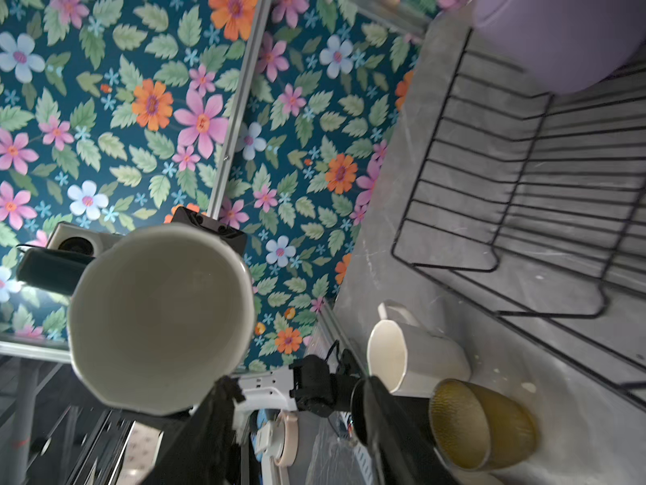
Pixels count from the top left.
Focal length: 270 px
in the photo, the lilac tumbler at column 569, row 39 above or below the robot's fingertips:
above
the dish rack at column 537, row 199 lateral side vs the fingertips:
right
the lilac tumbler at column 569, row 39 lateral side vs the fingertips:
right
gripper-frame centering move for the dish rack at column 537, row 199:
291 mm to the right, then 23 mm down
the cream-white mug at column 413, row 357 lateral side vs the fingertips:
right
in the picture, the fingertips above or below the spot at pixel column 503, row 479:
above
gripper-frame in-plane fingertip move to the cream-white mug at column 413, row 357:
139 mm to the right, then 174 mm down
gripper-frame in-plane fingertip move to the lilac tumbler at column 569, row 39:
256 mm to the right, then 126 mm up
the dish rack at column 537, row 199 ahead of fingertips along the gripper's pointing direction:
241 mm
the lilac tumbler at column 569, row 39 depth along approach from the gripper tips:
235 mm
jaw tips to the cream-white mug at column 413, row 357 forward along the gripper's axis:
158 mm
